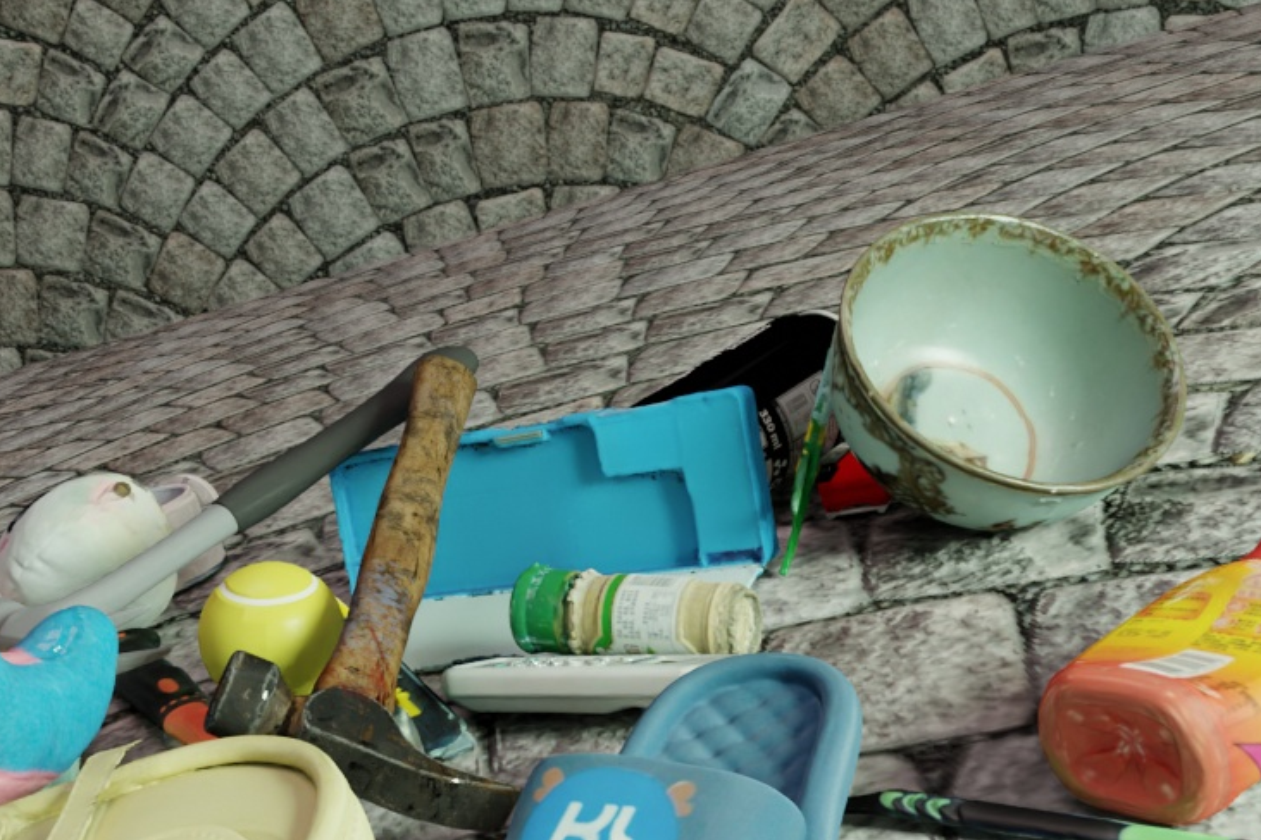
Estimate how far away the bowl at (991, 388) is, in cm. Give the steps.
Edge pixels: (830, 373), (1184, 373)
Physical size across the line of sight ≈ 16.8 cm
Size in pixels = 1184 − 830 = 354 px
Focal length ≈ 1580 px
Depth = focal length × physical size / size in pixels = 1580 × 16.8 / 354 = 75.0 cm
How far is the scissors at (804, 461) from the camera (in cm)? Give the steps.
Edge pixels: (834, 351), (778, 574)
Physical size across the line of sight ≈ 11.4 cm
Size in pixels = √((834 − 778)² + (574 − 351)²) = 230 px
Depth = focal length × physical size / size in pixels = 1580 × 11.4 / 230 = 78.3 cm
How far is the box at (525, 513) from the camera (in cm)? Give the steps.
Edge pixels: (343, 564), (769, 487)
Physical size across the line of sight ≈ 22.0 cm
Size in pixels = √((769 − 343)² + (564 − 487)²) = 433 px
Depth = focal length × physical size / size in pixels = 1580 × 22.0 / 433 = 80.3 cm
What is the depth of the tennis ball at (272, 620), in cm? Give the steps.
Edge pixels: (198, 628), (342, 628)
Physical size across the line of sight ≈ 6.4 cm
Size in pixels = 342 − 198 = 144 px
Depth = focal length × physical size / size in pixels = 1580 × 6.4 / 144 = 70.2 cm
